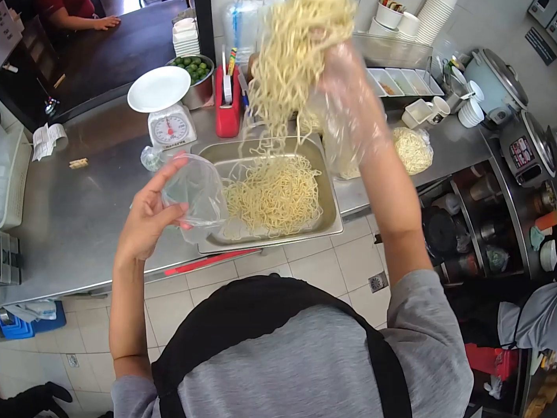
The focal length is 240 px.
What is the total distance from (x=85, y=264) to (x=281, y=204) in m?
0.552

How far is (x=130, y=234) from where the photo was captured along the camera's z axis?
0.816 ft

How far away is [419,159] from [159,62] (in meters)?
0.887

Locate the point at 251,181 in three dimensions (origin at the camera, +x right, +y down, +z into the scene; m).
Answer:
(-0.064, -0.067, 0.582)

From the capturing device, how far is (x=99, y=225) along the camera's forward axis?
0.512m

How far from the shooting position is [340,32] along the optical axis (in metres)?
0.173

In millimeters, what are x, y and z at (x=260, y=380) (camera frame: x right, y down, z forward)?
(-13, 146, 168)

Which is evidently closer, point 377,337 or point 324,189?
point 377,337

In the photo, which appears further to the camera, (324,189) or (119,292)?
(324,189)

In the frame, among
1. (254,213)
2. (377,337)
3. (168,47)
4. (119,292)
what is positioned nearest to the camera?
(377,337)

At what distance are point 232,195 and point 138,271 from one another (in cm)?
31.5

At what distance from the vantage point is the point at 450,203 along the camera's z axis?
4.019ft

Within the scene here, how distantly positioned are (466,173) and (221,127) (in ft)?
4.341

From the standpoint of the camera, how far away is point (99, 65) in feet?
1.979

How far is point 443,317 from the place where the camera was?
7.35 inches

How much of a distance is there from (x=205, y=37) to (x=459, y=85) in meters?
1.069

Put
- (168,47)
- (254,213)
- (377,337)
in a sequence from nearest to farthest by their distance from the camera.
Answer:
(377,337) → (254,213) → (168,47)

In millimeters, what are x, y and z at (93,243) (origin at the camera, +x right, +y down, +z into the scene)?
(-491, 93, 502)

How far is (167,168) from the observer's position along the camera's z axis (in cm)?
28.7

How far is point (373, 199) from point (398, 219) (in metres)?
0.045

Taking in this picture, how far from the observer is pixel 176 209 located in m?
0.276

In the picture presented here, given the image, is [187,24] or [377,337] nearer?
[377,337]

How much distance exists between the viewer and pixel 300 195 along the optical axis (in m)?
0.558
